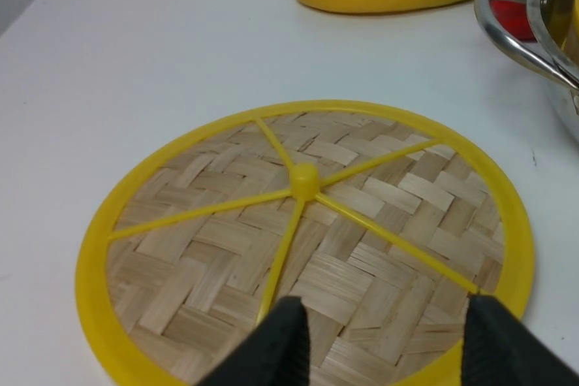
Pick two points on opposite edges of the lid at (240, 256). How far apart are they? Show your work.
Real size ~ 21.4 cm
Edge pixels: (81, 252), (532, 264)
Apparent size = sqrt((532 - 81)**2 + (264 - 252)**2) = 451 px
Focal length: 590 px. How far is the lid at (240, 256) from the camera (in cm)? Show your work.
Distance from the camera = focal length * real size / apparent size = 590 * 21.4 / 451 = 28.0 cm
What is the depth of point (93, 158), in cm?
35.7
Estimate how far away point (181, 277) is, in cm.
26.2
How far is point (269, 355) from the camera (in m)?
0.089
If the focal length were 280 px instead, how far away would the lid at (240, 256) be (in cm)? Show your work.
Distance from the camera = focal length * real size / apparent size = 280 * 21.4 / 451 = 13.3 cm
